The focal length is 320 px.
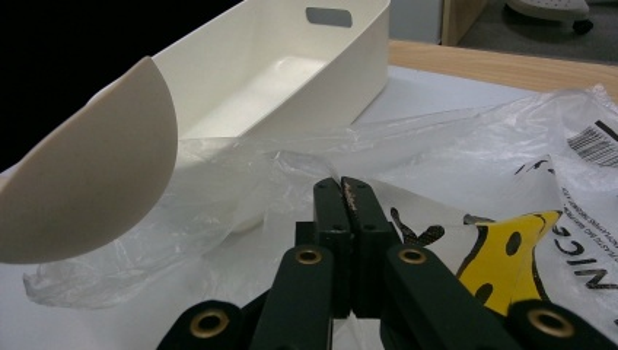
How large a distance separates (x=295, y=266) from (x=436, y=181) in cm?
22.4

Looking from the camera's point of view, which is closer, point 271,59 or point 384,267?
point 384,267

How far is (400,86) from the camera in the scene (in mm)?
363

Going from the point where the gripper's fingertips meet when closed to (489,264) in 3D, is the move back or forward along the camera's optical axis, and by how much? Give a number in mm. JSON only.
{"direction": "forward", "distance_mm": 30}

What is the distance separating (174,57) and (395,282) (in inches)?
14.68

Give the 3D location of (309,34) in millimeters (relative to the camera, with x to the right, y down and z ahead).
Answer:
(2, -184, 413)

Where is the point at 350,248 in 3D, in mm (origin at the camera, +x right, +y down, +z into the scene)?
(10, 18, 77)

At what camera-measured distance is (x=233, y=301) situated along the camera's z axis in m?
0.234

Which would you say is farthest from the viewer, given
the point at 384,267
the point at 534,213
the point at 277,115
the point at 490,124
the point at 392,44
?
the point at 392,44

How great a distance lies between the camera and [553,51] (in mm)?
1285

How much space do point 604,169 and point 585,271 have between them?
0.090 metres

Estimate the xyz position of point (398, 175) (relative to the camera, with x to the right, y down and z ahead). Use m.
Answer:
(0.078, 0.001, 0.273)

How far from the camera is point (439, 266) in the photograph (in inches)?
2.56

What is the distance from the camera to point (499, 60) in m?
0.383

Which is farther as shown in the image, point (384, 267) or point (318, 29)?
point (318, 29)

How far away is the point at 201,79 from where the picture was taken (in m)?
0.389

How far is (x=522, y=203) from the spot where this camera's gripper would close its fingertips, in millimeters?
192

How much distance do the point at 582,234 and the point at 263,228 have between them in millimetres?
224

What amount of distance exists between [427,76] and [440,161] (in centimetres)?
13.9

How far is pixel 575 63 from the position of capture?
0.352 metres

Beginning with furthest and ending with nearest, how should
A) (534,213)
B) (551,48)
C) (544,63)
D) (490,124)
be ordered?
1. (551,48)
2. (544,63)
3. (490,124)
4. (534,213)

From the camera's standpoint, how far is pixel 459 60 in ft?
1.306

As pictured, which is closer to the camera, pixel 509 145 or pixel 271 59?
pixel 509 145

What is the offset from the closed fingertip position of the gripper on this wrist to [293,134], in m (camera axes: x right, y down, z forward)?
(-0.021, -0.039, 0.141)

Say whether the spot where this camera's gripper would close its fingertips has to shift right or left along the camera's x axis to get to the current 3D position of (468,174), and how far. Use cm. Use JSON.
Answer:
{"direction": "right", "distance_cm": 12.3}

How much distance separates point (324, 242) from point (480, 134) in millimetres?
252

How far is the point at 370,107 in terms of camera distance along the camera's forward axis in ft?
1.151
